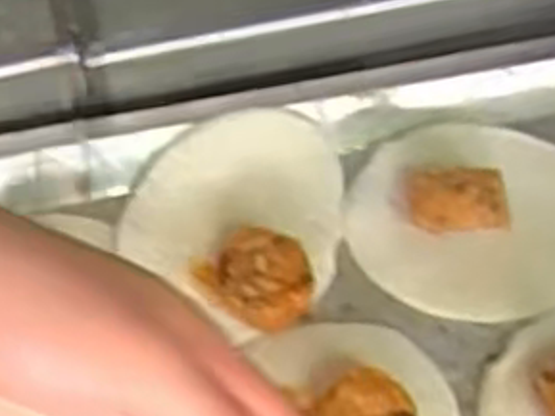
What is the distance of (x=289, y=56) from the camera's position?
1.763ft

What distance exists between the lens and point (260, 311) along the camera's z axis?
1.588 ft

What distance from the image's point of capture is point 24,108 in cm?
51.4

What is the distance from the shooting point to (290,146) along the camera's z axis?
1.725 feet

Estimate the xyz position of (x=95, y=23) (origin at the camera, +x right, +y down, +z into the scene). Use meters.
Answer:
(-0.077, -0.078, 0.518)

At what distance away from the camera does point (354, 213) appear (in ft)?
1.720

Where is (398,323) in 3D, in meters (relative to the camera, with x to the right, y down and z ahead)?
(0.050, 0.048, 0.508)

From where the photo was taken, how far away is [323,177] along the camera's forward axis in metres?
0.526

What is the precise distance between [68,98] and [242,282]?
0.369ft

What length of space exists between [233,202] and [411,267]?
0.260 ft

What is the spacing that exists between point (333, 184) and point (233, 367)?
0.238 metres

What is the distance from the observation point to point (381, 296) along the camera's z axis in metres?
0.515

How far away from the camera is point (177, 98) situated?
53.6 cm

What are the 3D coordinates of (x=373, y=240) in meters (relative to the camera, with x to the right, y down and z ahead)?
(0.040, 0.014, 0.520)

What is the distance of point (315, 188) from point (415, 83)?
0.068m

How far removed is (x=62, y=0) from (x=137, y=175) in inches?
3.21

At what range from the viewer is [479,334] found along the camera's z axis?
1.657ft
